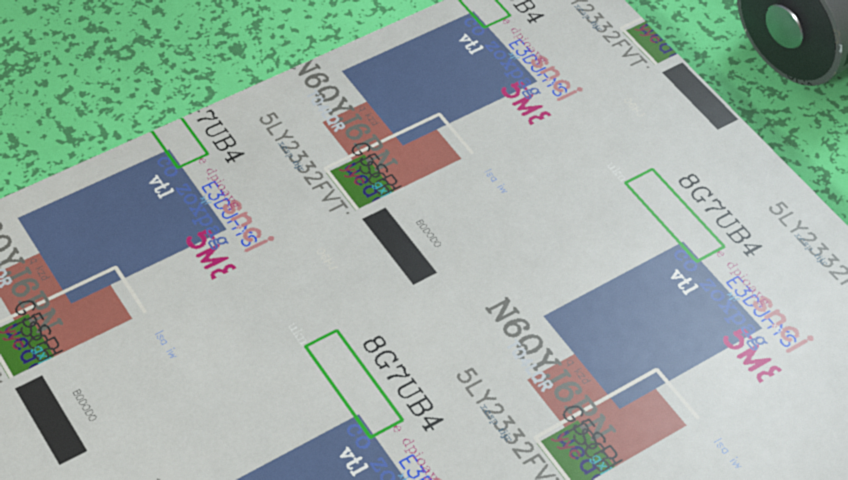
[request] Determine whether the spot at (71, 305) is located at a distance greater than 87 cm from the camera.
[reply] Nope.
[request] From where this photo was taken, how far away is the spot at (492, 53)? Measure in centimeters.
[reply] 40.8 cm.
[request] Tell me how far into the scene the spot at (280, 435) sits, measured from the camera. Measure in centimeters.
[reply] 34.4 cm.
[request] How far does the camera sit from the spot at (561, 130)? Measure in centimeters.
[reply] 39.4 cm.
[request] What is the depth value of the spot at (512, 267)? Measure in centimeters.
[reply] 37.0 cm.
